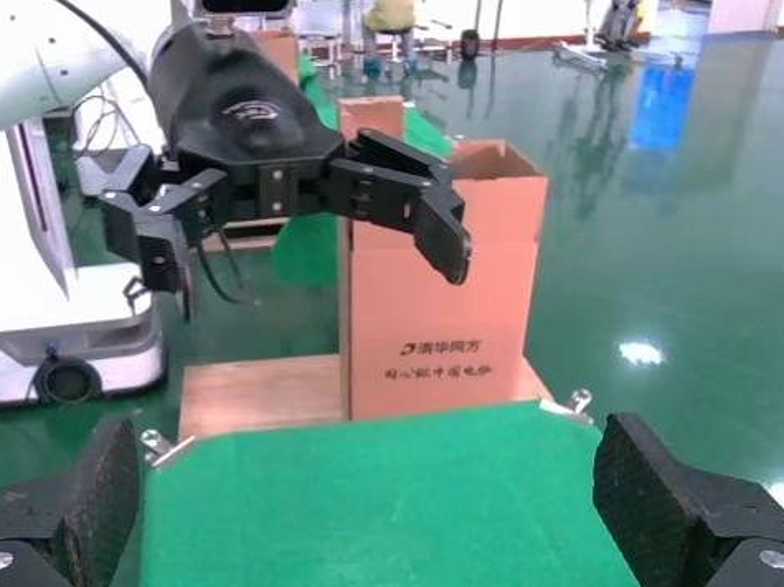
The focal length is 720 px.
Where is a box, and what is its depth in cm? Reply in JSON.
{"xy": [429, 332], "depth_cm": 144.1}
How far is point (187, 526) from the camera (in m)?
0.826
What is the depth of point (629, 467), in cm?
13.4
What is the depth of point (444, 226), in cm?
40.4
